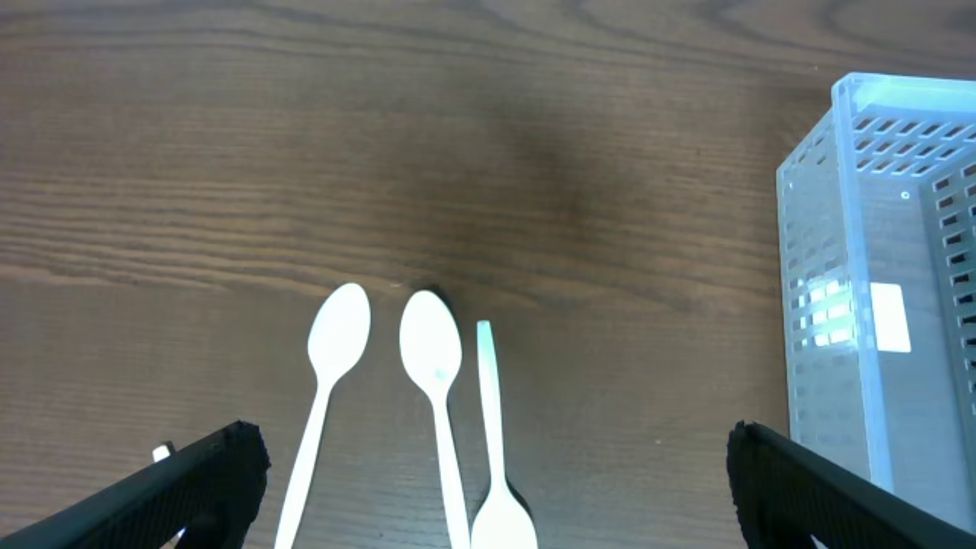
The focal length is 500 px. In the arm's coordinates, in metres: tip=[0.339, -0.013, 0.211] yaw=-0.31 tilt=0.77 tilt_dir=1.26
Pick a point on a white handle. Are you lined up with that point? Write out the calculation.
White handle: at (455, 510)
Spot straight below the gripper: (487, 438)
Gap right in the picture ≈ -0.019 m
Gap up in the picture ≈ -0.041 m
Picture right, in the arm's axes = (cos(yaw), sin(yaw)) = (cos(-0.31), sin(-0.31)) = (0.952, -0.305)
Picture up, in the arm's axes = (-sin(yaw), cos(yaw)) = (0.305, 0.952)
Move = gap right × picture right + gap up × picture up = -0.019 × (0.952, -0.305) + (-0.041) × (0.305, 0.952) = (-0.031, -0.033) m
Goal = tip + move = (0.339, -0.013) + (-0.031, -0.033) = (0.308, -0.046) m
Distance to move = √((-0.031)² + (-0.033)²) = 0.045 m
Lined up (within 0.02 m)? 0.045 ≥ 0.02, so no
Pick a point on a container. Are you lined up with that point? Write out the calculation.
Container: at (876, 177)
Spot straight below the gripper: (487, 438)
Gap right in the picture ≈ 0.272 m
Gap up in the picture ≈ 0.177 m
Picture right, in the arm's axes = (cos(yaw), sin(yaw)) = (cos(-0.31), sin(-0.31)) = (0.952, -0.305)
Picture up, in the arm's axes = (-sin(yaw), cos(yaw)) = (0.305, 0.952)
Move = gap right × picture right + gap up × picture up = 0.272 × (0.952, -0.305) + 0.177 × (0.305, 0.952) = (0.313, 0.086) m
Goal = tip + move = (0.339, -0.013) + (0.313, 0.086) = (0.652, 0.073) m
Distance to move = √(0.313² + 0.086²) = 0.325 m
Lined up (within 0.02 m)? 0.325 ≥ 0.02, so no
